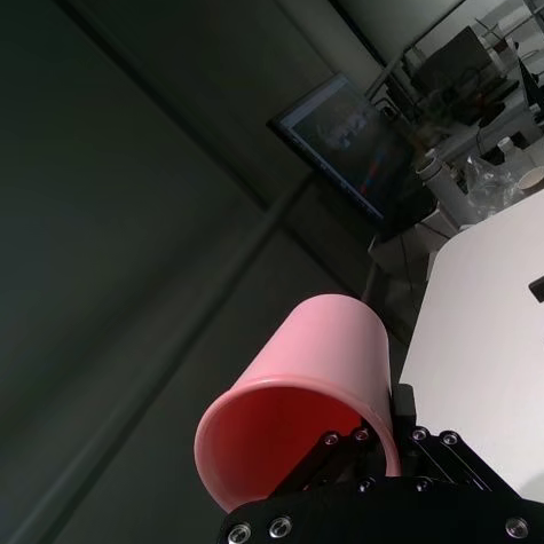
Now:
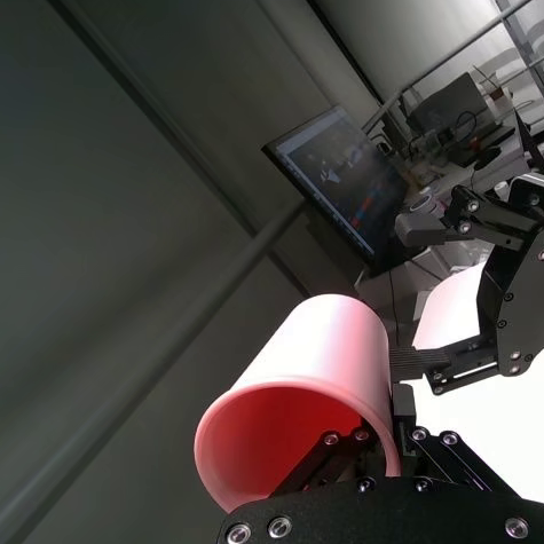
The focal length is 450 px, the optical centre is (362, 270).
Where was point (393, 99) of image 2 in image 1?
[395, 60]
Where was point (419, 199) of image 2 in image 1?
[424, 162]
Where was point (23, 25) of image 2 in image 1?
[26, 21]
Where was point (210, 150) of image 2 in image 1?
[217, 129]
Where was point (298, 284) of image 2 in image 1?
[313, 254]
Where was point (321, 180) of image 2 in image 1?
[327, 150]
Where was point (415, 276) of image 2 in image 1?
[425, 237]
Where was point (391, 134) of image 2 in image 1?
[395, 97]
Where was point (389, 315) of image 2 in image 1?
[403, 276]
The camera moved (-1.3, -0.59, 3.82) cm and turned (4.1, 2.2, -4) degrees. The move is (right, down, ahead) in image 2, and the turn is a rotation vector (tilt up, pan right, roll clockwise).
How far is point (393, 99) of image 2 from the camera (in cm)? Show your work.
In image 1: (395, 60)
Lens distortion: small
Without the rotation = (395, 60) rotated by (-4.1, -2.2, 4) degrees = (390, 101)
Disparity in x = 390 - 393 = -3 px, too small to triangulate
Depth: about 258.0 cm
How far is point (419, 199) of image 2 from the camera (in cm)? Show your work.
In image 1: (424, 162)
Lens distortion: small
Without the rotation = (424, 162) rotated by (-4.1, -2.2, 4) degrees = (412, 200)
Disparity in x = 412 - 419 = -7 px, too small to triangulate
Depth: about 122.7 cm
